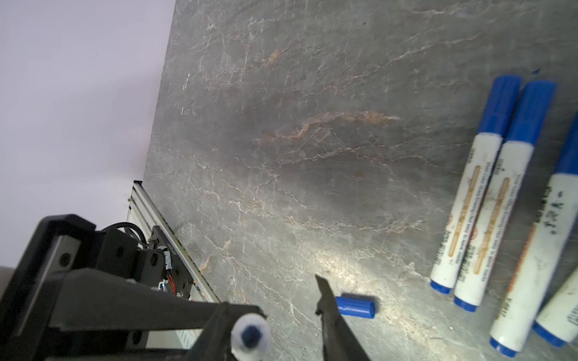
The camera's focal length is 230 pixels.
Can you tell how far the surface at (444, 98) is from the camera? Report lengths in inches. 7 inches.
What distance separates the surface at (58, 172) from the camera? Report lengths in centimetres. 53 centimetres.
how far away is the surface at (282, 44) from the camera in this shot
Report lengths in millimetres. 298 millimetres.
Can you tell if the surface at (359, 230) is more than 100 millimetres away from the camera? Yes.
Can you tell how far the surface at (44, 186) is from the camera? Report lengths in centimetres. 53 centimetres.
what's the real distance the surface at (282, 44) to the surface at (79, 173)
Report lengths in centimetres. 60 centimetres.
